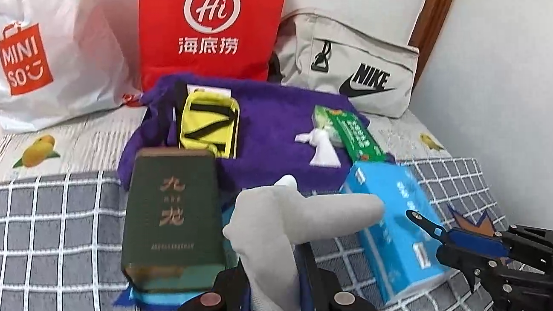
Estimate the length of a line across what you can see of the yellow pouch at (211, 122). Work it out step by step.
True span ~ 7.3 cm
Edge pixels: (179, 120), (239, 125)
Span in pixels = sqrt((239 - 179)**2 + (125 - 120)**2) = 60 px
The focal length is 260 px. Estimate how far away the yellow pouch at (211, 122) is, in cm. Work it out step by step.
Distance from the camera = focal length * true span / span in pixels = 260 * 7.3 / 60 = 31.6 cm
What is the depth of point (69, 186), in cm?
22.1
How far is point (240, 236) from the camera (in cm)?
9.5
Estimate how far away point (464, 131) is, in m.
0.572
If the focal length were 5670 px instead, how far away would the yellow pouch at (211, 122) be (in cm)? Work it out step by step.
Distance from the camera = focal length * true span / span in pixels = 5670 * 7.3 / 60 = 689.9 cm
